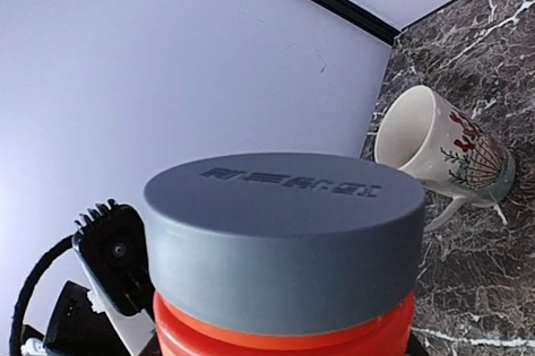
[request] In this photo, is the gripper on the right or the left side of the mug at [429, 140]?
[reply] Left
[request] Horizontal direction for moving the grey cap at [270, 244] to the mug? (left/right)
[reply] Right
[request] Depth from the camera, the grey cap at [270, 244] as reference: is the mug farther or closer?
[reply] Farther
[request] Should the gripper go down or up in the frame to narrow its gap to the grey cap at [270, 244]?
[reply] Up
